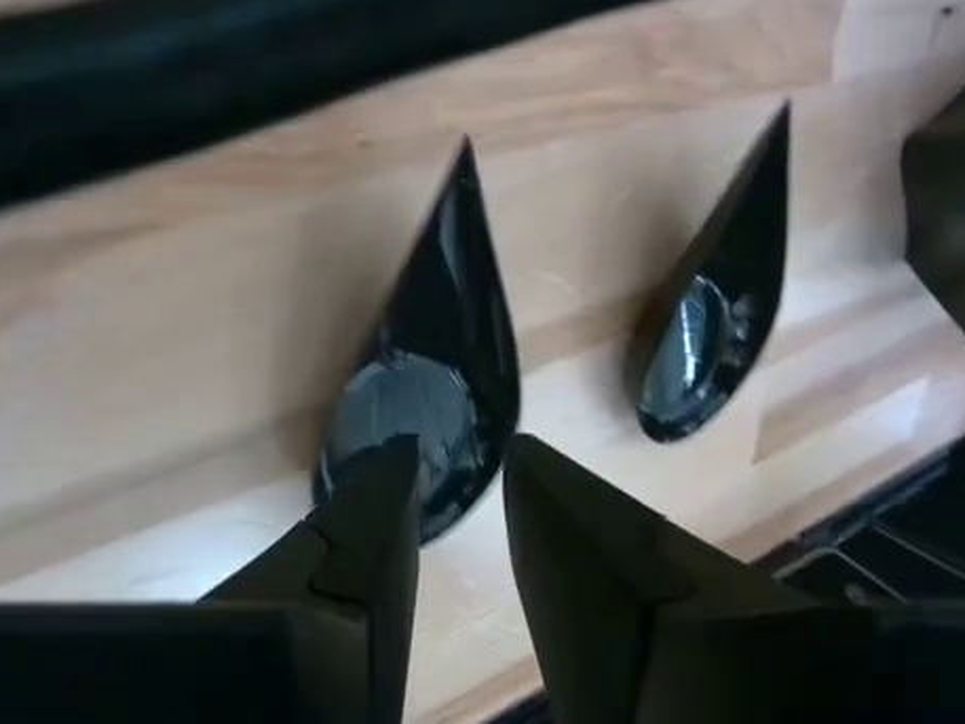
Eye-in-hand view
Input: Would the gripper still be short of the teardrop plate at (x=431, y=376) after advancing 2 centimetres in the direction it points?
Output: Yes.
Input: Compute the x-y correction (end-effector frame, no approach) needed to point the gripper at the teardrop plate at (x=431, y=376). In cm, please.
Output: 0.5 centimetres left / 0.3 centimetres up.
